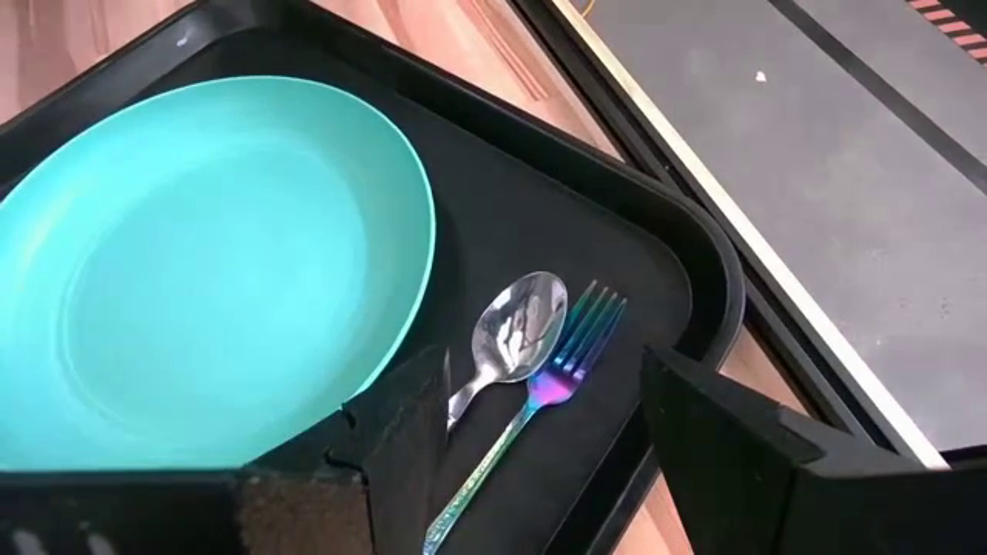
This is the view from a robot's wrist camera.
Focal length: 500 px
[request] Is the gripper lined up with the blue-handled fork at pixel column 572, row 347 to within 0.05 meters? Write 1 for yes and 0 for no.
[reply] 0
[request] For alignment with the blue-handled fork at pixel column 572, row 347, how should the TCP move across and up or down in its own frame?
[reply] The sideways and vertical offset from the gripper's axis to the blue-handled fork at pixel column 572, row 347 is 0.027 meters to the right and 0.069 meters down.
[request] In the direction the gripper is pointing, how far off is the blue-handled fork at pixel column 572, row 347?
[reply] Projected onto the approach axis, the distance from the fingertips to the blue-handled fork at pixel column 572, row 347 comes to 0.137 meters.
